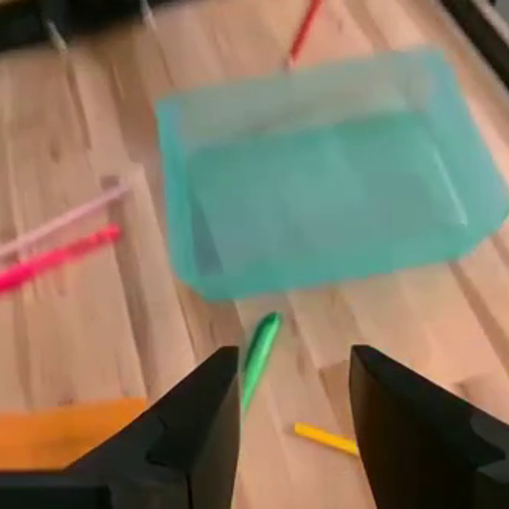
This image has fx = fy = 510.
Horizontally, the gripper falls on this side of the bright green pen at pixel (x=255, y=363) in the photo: right
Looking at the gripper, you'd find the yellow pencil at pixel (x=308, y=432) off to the right in this shot.
